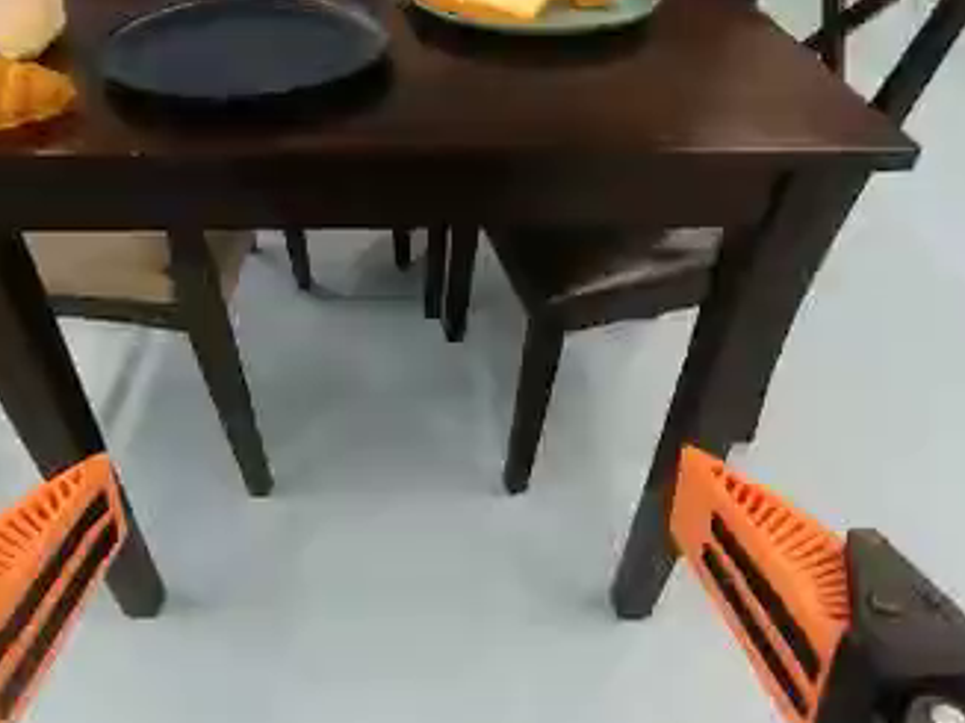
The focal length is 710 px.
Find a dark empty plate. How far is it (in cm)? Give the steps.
Position in the image: (243, 51)
Endpoints: (98, 54), (388, 54)
Apparent size = 388 - 98 = 290 px
Actual size ~ 24.8 cm
Depth = focal length * actual size / apparent size = 710 * 24.8 / 290 = 60.7 cm
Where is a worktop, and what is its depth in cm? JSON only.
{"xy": [455, 119], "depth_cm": 53.8}
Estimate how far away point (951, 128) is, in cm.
207.6
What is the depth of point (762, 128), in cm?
52.0
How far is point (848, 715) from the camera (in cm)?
11.4
